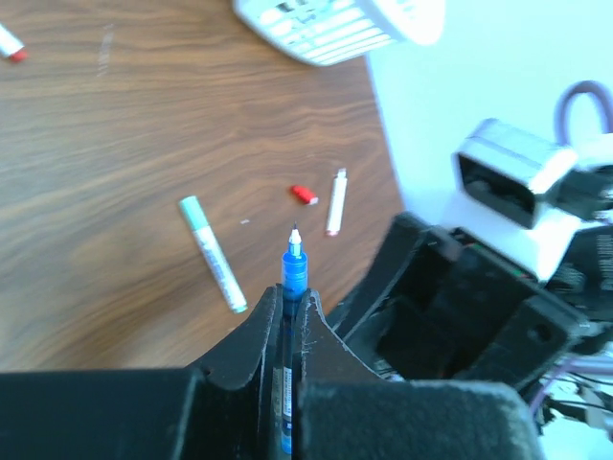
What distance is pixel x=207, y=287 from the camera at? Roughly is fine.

~0.35 metres.

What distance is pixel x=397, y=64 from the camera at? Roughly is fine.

~0.74 metres.

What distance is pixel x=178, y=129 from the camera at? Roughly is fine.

~0.34 metres.

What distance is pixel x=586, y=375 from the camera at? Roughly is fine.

~0.71 metres.

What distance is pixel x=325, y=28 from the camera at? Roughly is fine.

~0.43 metres.

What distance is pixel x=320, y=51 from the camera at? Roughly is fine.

~0.49 metres.

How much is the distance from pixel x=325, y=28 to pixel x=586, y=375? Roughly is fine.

~0.78 metres.

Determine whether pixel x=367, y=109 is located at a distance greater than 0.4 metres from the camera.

Yes.

